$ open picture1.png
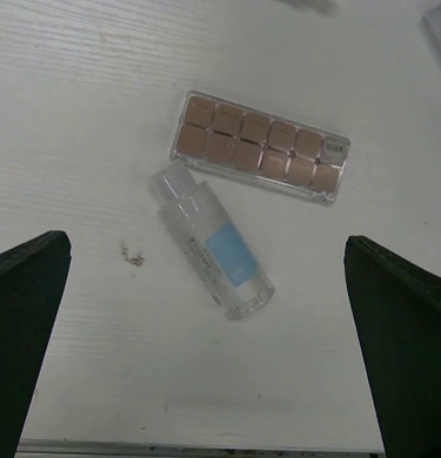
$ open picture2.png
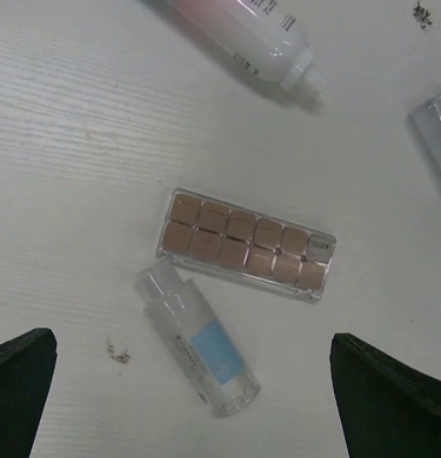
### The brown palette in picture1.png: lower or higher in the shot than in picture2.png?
Higher

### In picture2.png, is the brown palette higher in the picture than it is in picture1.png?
No

